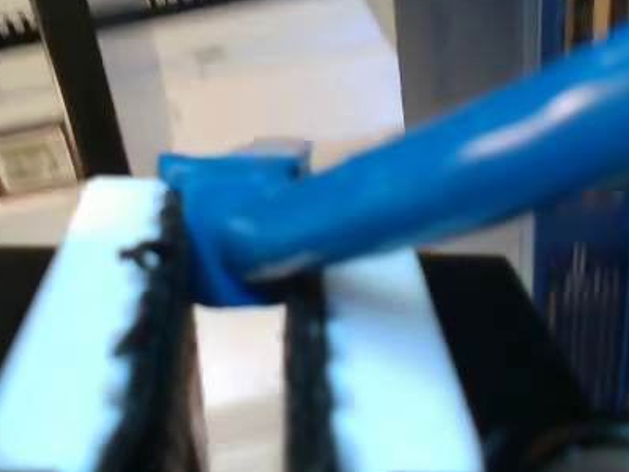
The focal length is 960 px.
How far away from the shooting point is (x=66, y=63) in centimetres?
30.7

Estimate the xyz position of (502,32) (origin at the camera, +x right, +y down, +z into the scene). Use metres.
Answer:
(0.074, -0.080, 0.383)

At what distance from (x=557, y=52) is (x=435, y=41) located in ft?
0.549

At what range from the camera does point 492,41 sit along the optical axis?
0.398 m

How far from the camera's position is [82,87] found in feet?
1.025

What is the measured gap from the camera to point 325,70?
1556 mm

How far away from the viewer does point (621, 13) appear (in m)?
0.334

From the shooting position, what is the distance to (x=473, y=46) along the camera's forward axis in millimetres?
431

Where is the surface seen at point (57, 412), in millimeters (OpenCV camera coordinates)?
(-19, 13, 70)

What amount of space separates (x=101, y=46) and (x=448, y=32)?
211mm

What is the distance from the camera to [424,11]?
20.33 inches

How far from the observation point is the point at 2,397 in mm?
71

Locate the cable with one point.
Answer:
(506, 146)
